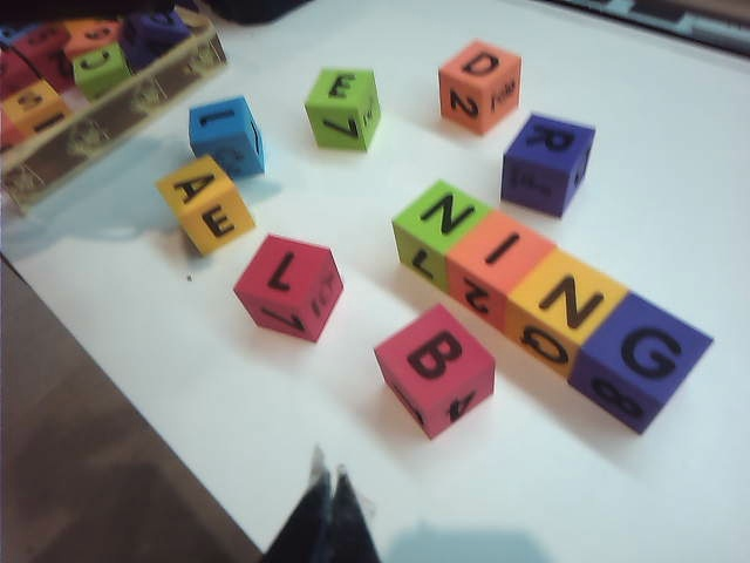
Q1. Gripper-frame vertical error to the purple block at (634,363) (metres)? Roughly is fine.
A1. down 0.11 metres

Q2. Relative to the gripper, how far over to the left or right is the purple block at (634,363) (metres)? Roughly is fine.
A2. right 0.14 metres

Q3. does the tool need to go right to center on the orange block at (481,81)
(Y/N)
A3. Y

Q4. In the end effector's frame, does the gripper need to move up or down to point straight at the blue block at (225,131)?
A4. down

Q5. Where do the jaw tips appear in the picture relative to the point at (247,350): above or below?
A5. below

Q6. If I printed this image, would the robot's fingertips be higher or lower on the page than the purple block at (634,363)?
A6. lower

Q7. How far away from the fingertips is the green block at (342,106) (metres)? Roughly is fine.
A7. 0.40 metres

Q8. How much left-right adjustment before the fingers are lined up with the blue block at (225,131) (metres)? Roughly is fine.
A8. left 0.13 metres

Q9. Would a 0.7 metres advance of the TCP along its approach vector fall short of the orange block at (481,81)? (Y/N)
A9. N

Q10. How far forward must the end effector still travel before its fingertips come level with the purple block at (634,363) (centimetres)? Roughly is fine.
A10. 16 centimetres

